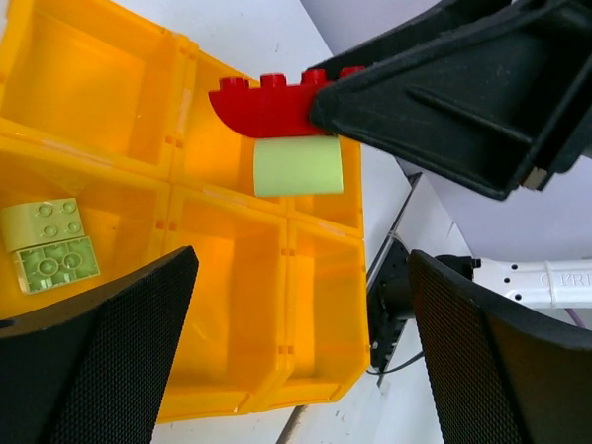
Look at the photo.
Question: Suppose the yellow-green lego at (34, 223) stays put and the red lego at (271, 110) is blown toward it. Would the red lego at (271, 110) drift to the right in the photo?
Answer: no

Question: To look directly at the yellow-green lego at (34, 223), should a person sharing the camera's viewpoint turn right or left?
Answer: left

